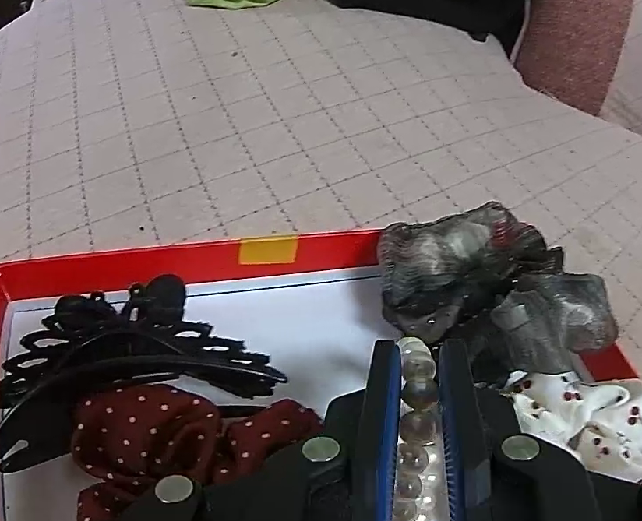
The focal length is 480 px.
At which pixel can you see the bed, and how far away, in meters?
[192,147], 0.288 meters

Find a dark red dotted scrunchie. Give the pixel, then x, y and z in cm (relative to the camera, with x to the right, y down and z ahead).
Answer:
(153, 439), at (-5.2, 5.3, 13.1)

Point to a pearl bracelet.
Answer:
(415, 459)

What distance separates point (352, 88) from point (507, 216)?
0.203 metres

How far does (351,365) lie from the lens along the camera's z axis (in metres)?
0.194

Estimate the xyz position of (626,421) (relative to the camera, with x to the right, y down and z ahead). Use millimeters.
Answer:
(113, 65, 150)

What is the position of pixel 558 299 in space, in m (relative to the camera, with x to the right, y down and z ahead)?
(0.082, 0.015, 0.153)

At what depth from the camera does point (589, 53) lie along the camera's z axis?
43.6cm

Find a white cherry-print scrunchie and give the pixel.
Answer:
(597, 424)

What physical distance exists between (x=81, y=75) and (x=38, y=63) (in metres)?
0.057

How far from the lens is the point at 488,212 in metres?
0.205

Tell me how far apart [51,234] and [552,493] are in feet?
0.812

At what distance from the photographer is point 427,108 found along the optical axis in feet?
1.181

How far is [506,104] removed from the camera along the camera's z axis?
402mm

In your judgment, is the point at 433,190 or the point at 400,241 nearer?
the point at 400,241

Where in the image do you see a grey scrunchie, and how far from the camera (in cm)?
[488, 287], 17.1 cm

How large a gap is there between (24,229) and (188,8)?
0.290 metres

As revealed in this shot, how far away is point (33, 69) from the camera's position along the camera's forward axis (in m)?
0.325

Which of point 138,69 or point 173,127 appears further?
point 138,69

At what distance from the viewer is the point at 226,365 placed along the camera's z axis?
152 mm

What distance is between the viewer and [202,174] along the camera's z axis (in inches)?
10.77

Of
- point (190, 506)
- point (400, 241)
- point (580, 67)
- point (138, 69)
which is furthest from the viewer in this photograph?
point (580, 67)
